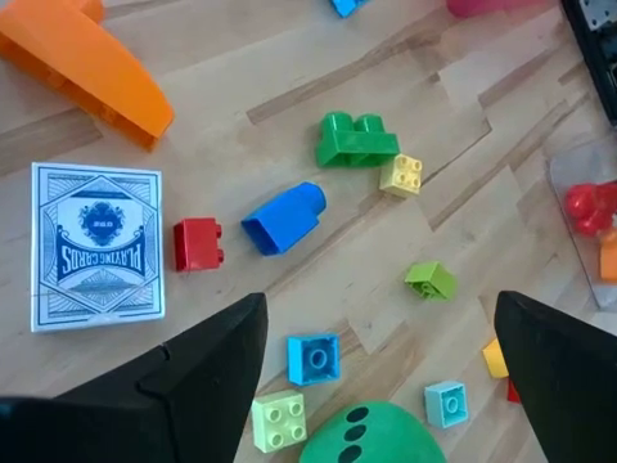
Operator: Claim one: the green brick at column 428, row 278 is longer than the playing card at column 97, row 203. Claim two: the green brick at column 428, row 278 is shorter than the playing card at column 97, row 203. Which one can be rejected, claim one or claim two?
Robot: claim one
Operator: Compared with the blue brick at column 311, row 349, which side edge of the frame is the playing card at column 97, row 203 closer to, right or left?
Robot: left
Operator: To shift a digital zoom from framing the green brick at column 428, row 278 to framing the playing card at column 97, row 203, which horizontal direction must the view pan in the image, right or left?
Robot: left
Operator: Wiping the photo from its right edge toward its left edge, which gets reached sooner, the green brick at column 428, row 278 or the blue brick at column 311, row 349?
Robot: the green brick
Operator: If an editor dragged the two together until they overlapped, respecting occlusion by depth, which of the playing card at column 97, row 203 or the green brick at column 428, row 278 would get covered?
Robot: the green brick
Operator: To photograph it on a seamless paper sweep, which of the blue brick at column 311, row 349 or the playing card at column 97, row 203 would need the shorter sheet?
Robot: the blue brick
